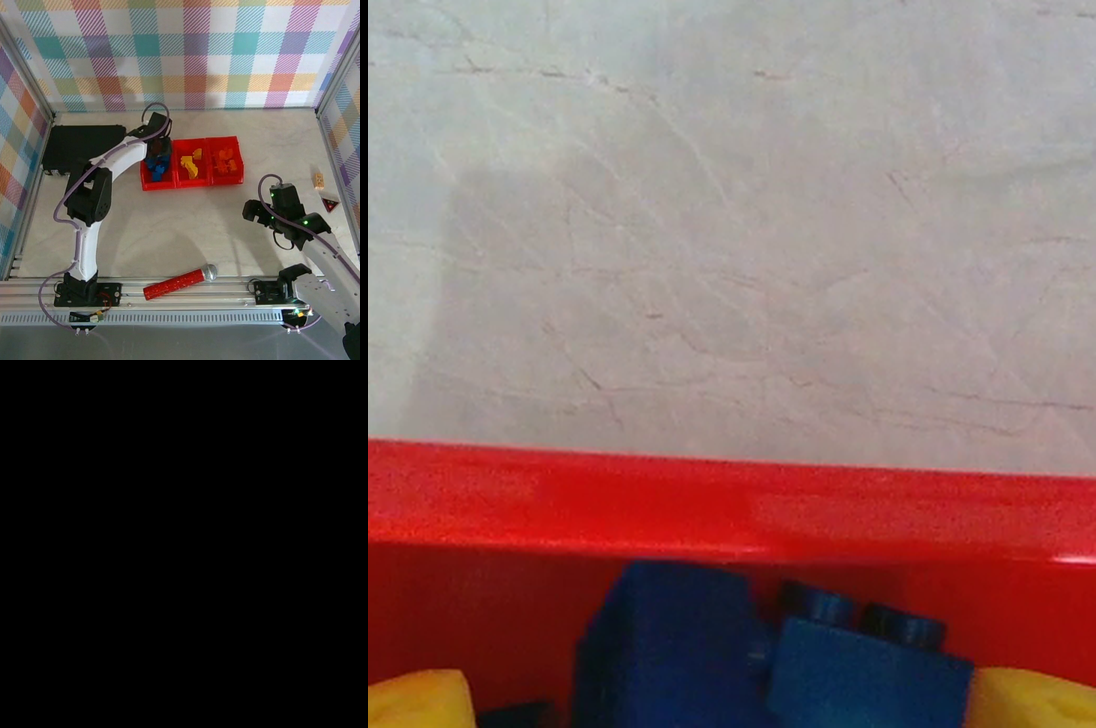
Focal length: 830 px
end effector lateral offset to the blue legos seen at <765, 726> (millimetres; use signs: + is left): -7
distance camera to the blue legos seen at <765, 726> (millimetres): 118
